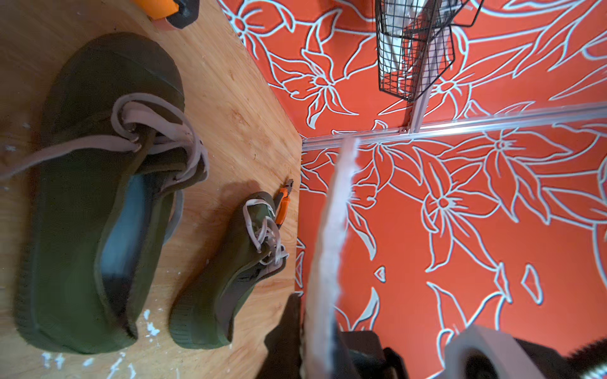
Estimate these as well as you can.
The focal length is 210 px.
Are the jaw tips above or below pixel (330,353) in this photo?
Above.

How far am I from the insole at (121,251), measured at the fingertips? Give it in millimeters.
Approx. 164 mm.

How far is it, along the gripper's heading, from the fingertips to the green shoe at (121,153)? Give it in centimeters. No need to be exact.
Approx. 9 cm.

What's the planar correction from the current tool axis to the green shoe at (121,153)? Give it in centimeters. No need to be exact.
14 cm left, 4 cm up.

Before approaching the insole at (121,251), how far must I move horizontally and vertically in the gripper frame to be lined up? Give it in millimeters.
147 mm left, 33 mm down.

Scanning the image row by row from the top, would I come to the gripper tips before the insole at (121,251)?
No.

